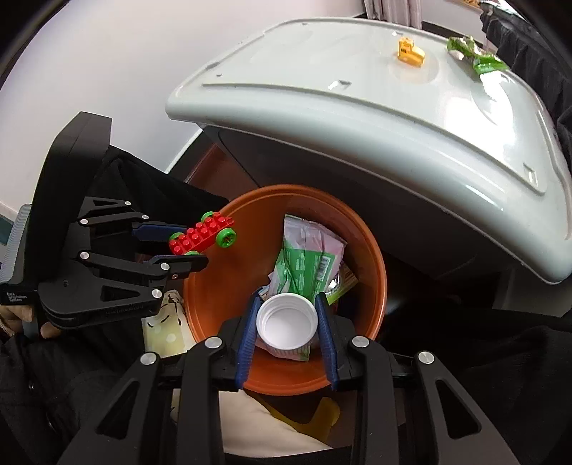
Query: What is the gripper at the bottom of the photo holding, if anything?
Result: It is holding a round white object that looks like a cap or lid.
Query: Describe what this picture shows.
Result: A black gripper with blue fingertips holds a round white object above an orange-brown bowl with crumpled wrappers in it, while another gripper holds a red toy piece with green wheels and a pale table stands behind.
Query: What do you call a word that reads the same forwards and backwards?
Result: A palindrome
Query: Tell me: the white plastic cap at (287, 321) or the spot at pixel (272, 212), which is nearer the camera? Answer in a sentence.
Result: Between the white plastic cap at (287, 321) and the spot at pixel (272, 212), the lens is nearest to the white plastic cap at (287, 321).
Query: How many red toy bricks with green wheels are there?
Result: There is one red toy brick with green wheels.
Query: i need the depth for the orange bin at (229, 297)
Answer in a sentence.
Result: Measured from the camera, the orange bin at (229, 297) is 303 mm away.
